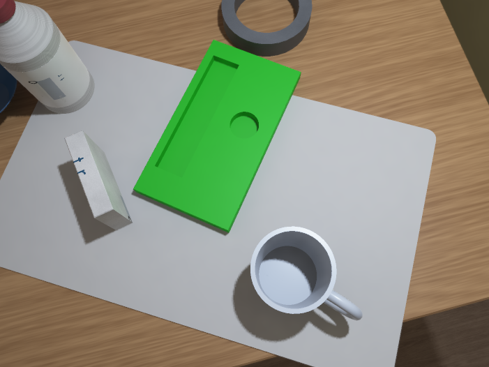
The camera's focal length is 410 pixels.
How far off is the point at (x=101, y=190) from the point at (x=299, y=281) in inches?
8 in
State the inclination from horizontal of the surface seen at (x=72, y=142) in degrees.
0°
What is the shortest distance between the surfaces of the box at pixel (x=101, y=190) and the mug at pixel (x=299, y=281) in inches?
5 in
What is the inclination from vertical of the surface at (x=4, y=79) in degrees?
42°
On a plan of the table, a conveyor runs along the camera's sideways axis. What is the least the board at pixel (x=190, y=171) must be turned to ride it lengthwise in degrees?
66°
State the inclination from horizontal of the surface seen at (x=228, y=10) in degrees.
0°
